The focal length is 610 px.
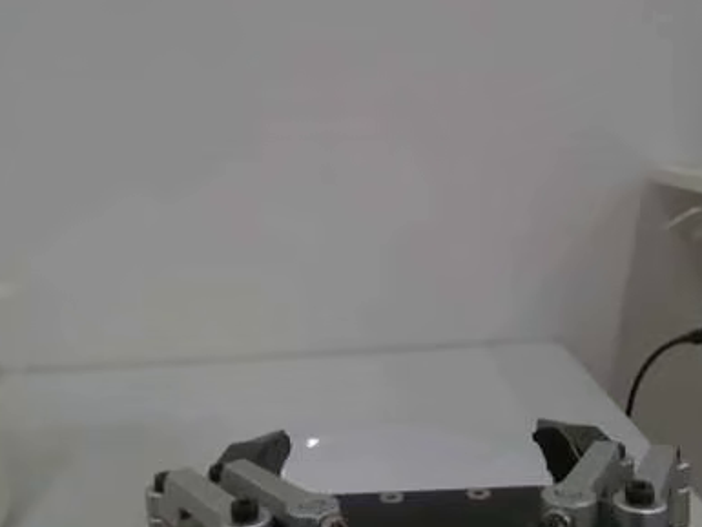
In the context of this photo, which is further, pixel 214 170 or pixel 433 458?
pixel 214 170

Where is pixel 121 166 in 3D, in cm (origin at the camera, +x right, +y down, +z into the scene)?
(-25.8, -10.8, 70.2)

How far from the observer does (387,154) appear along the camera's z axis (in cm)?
70.5

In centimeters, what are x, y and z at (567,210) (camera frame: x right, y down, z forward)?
(26.5, -6.4, 72.7)

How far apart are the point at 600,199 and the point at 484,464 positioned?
399mm

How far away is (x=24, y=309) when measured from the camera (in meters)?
0.741

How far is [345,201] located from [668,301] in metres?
0.437

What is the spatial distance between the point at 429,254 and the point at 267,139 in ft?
0.762

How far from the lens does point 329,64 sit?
2.226ft

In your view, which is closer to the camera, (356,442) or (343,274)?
(356,442)

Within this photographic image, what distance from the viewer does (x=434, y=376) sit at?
0.673m

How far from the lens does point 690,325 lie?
2.514ft

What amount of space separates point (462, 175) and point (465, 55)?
0.133 meters

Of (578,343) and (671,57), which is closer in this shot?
(671,57)

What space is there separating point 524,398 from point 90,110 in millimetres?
561

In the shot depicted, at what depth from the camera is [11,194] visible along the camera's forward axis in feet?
2.321

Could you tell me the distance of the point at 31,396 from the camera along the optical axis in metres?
0.697

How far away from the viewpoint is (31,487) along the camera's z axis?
52.0 centimetres

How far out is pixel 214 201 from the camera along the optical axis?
28.05 inches

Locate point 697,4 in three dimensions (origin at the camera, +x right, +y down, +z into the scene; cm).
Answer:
(39.2, -29.2, 67.2)

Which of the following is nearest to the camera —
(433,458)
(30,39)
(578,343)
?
(433,458)

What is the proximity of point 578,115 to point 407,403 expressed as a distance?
0.388m

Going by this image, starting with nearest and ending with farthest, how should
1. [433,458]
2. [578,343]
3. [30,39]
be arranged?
1. [433,458]
2. [30,39]
3. [578,343]
